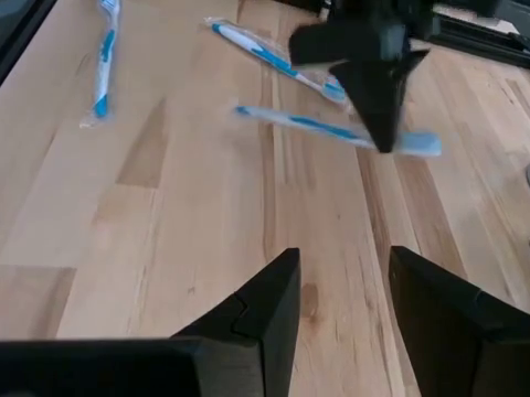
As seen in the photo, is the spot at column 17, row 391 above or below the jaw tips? In the photo, the spot at column 17, row 391 is below the jaw tips.
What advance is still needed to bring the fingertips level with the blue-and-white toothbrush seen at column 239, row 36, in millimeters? About 368 mm along the axis.
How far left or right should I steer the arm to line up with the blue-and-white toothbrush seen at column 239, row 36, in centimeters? From here, 10.4 cm left.
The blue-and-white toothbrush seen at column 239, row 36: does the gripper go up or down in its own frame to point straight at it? It's up in the gripper's frame.
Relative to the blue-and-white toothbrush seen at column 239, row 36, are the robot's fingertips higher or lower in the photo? The robot's fingertips are lower in the photo.
